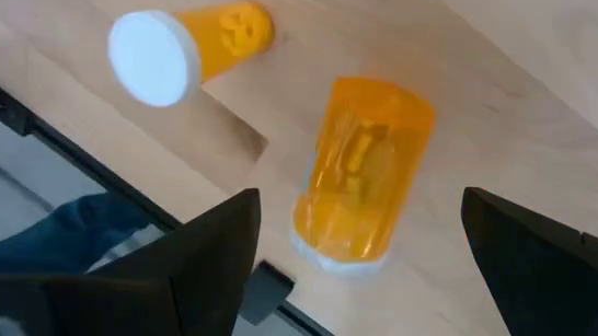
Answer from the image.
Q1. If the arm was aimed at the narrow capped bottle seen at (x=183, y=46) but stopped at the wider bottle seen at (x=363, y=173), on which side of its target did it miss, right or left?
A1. right

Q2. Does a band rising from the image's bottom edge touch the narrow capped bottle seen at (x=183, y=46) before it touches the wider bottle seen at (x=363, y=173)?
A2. no

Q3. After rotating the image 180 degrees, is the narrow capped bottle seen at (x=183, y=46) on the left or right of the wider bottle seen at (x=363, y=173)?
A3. right

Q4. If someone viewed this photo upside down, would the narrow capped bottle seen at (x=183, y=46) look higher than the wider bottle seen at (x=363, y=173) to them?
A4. no

